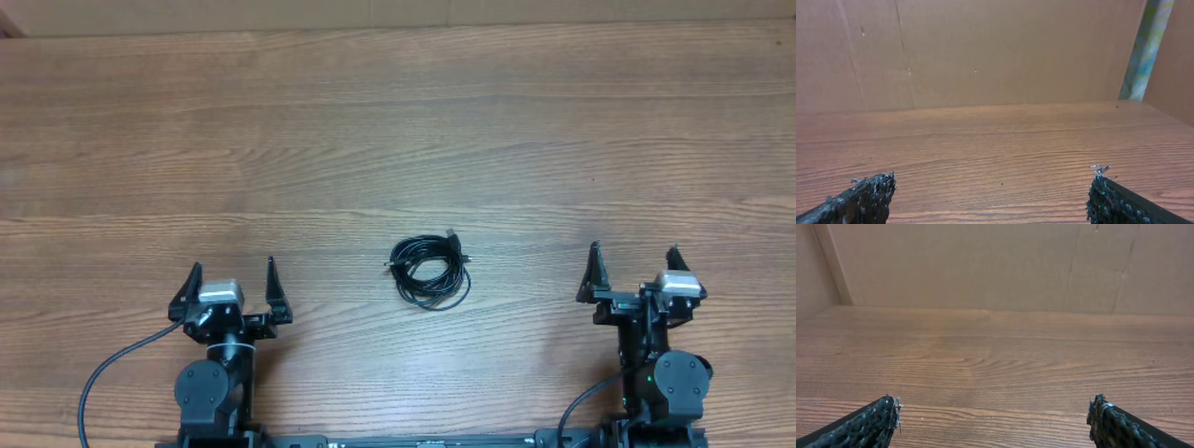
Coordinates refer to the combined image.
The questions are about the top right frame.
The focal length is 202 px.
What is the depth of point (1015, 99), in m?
0.642
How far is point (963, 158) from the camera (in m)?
0.401
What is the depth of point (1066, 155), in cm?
40.4
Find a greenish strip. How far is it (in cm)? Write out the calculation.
Pixel: (1146, 43)
Endpoints: (1134, 45), (1157, 53)
Size in pixels = √((1157 - 1134)² + (53 - 45)²) = 24 px
Actual size ≈ 7.4 cm
Distance = focal length × actual size / size in pixels = 202 × 7.4 / 24 = 62.3 cm
